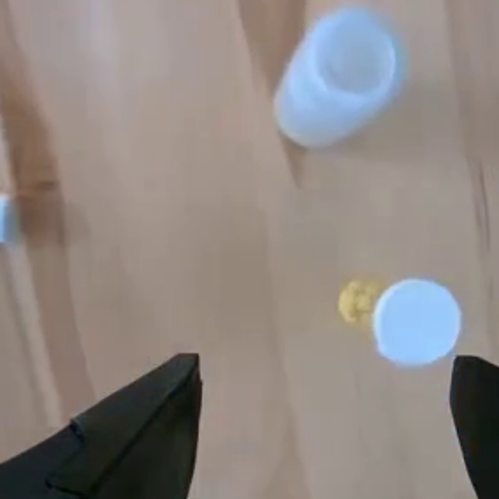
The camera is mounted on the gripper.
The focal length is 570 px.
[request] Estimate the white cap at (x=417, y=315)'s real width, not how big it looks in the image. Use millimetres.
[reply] 27 mm
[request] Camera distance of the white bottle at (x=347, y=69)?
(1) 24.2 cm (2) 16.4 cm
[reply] (2)
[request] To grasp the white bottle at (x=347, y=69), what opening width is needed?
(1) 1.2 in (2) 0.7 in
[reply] (1)
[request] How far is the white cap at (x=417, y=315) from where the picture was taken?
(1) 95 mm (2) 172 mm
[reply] (2)
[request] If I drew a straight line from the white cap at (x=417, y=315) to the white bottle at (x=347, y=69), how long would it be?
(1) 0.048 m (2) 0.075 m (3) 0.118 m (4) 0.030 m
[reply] (2)
